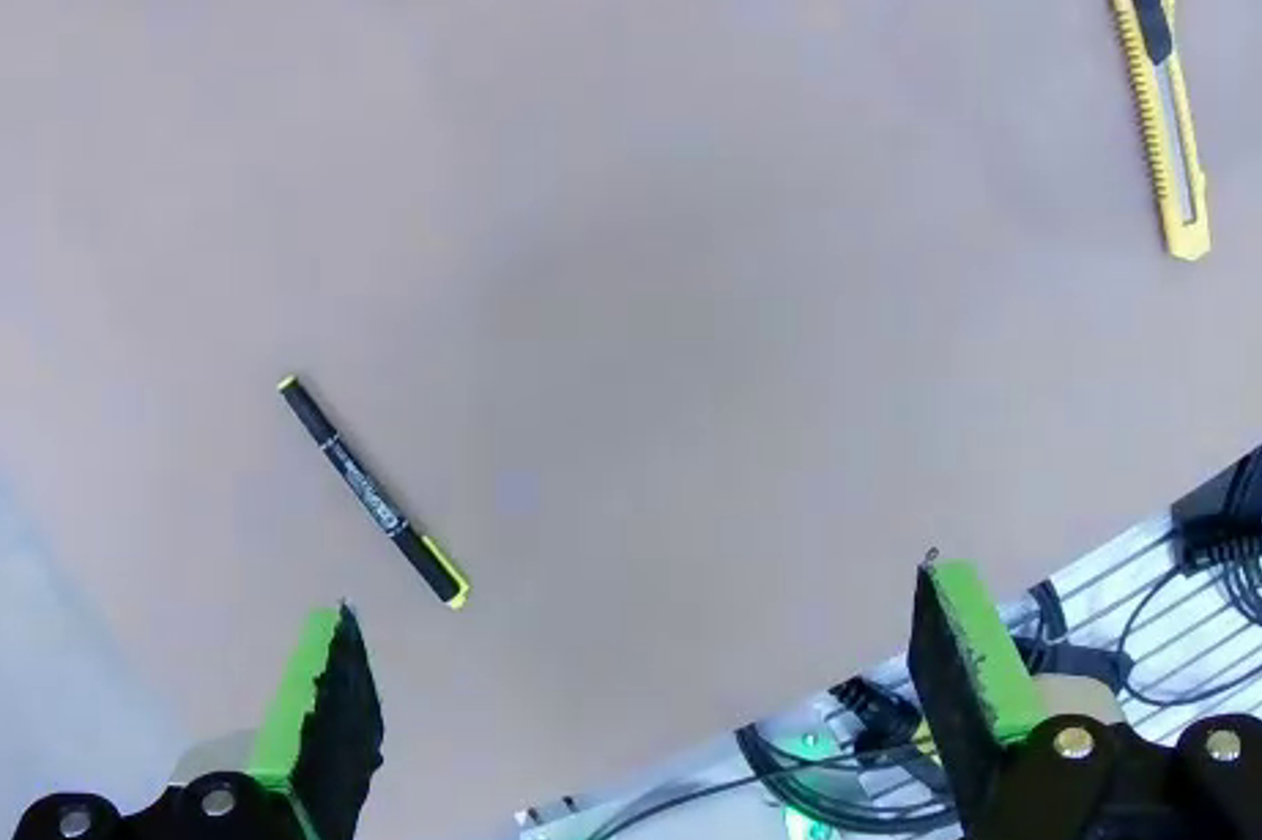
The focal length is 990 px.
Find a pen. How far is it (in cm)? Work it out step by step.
Position in the image: (370, 491)
Edge pixels: (279, 382), (464, 602)
Size in the image = √((464 - 279)² + (602 - 382)²) = 287 px
True size ≈ 13.4 cm
Distance = focal length · true size / size in the image = 990 · 13.4 / 287 = 46.2 cm
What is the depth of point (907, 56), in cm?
38.6
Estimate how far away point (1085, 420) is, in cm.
41.6
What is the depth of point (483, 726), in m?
0.47
